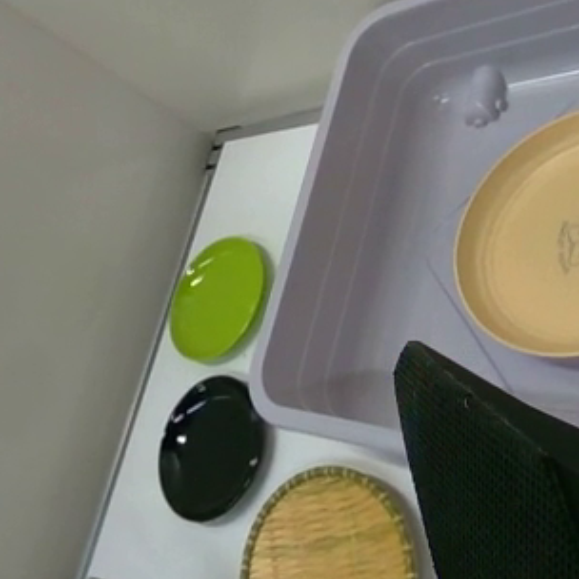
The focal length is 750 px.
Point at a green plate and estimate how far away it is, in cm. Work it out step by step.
Pixel: (218, 294)
Edge pixels: (189, 357), (247, 240)
Span in the image = √((247 - 189)² + (357 - 240)²) = 131 px
Real span ≈ 15.0 cm
Distance from the camera = focal length × real span / span in the image = 750 × 15.0 / 131 = 85.9 cm
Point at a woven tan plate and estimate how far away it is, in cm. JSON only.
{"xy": [328, 560], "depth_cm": 62.1}
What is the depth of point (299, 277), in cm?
64.6
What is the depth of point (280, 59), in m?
0.826
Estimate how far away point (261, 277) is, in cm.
81.9
